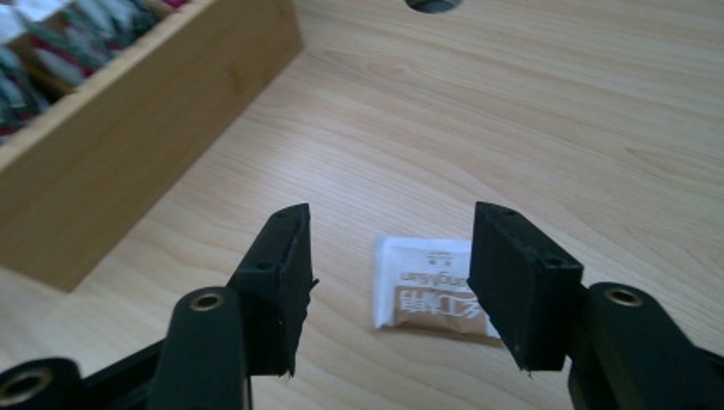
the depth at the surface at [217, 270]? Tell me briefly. 20.4 cm.
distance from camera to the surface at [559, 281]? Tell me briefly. Roughly 6.9 cm.
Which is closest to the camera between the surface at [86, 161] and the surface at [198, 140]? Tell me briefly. The surface at [86, 161] sits closer.
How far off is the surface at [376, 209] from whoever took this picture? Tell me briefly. The camera is 21.6 cm from the surface at [376, 209].
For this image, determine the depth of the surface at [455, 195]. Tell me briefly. Around 21.6 cm.
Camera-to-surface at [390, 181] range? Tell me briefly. Roughly 22.5 cm.
